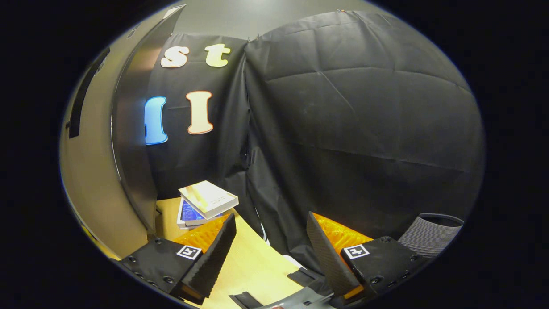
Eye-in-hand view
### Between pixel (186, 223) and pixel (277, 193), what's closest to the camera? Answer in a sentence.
Of pixel (186, 223) and pixel (277, 193), the lower depth value goes to pixel (186, 223).

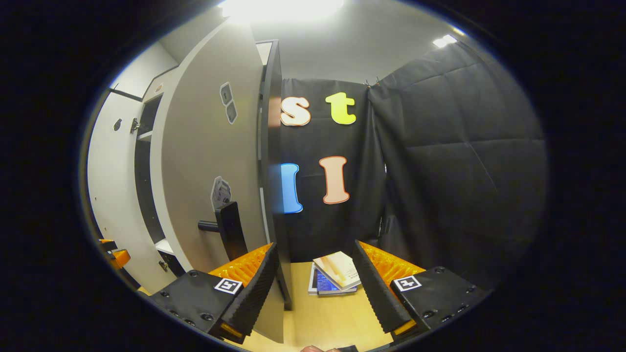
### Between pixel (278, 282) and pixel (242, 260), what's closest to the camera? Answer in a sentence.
Of pixel (278, 282) and pixel (242, 260), the lower depth value goes to pixel (242, 260).

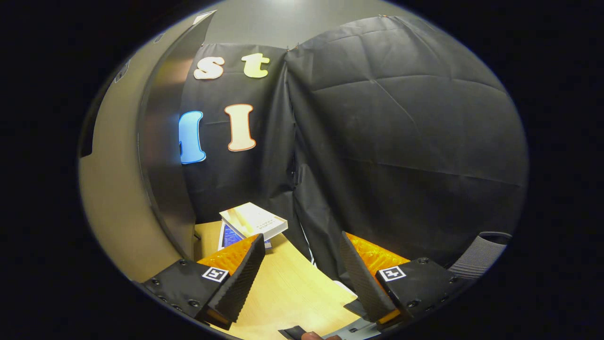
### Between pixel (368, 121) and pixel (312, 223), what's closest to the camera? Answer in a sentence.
Of pixel (368, 121) and pixel (312, 223), the lower depth value goes to pixel (368, 121).

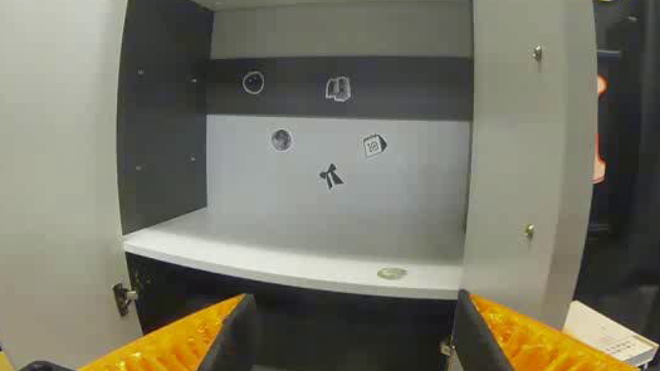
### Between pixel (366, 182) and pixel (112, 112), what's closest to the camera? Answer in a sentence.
Of pixel (366, 182) and pixel (112, 112), the lower depth value goes to pixel (112, 112).

